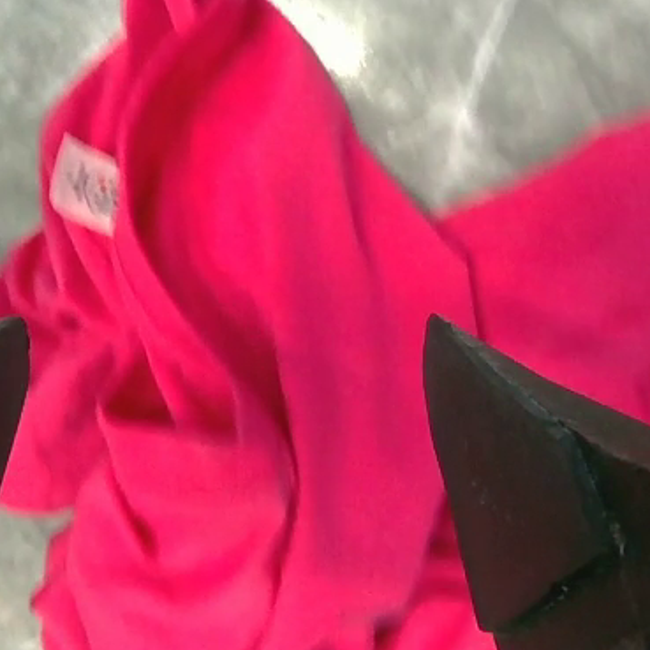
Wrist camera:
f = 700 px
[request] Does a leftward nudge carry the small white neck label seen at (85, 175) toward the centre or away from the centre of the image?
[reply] away from the centre
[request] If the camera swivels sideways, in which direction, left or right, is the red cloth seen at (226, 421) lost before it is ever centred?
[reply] right
